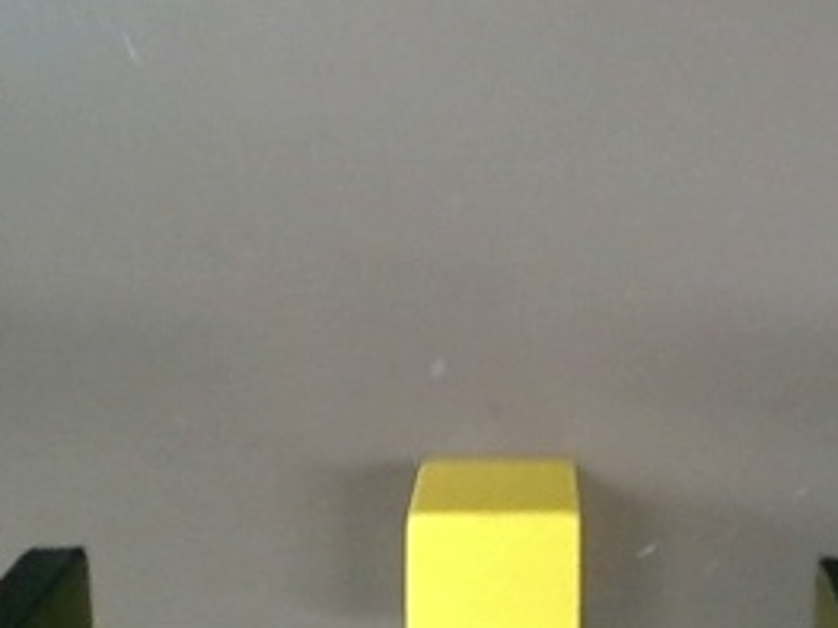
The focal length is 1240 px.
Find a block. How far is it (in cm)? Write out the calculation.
Position in the image: (492, 530)
Edges: (406, 569), (578, 569)
Apparent span = 578 - 406 = 172 px
Actual span ≈ 4.9 cm
Distance = focal length × actual span / apparent span = 1240 × 4.9 / 172 = 35.3 cm
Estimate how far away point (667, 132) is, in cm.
38.5
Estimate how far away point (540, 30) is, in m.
0.383
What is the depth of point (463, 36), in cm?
38.4
